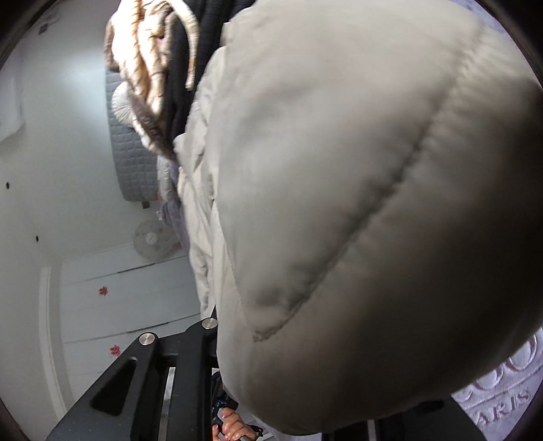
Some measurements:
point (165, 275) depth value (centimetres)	208.3
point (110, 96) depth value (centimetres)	89.8
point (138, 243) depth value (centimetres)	203.4
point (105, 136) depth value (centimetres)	118.7
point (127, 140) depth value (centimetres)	116.0
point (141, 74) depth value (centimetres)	24.9
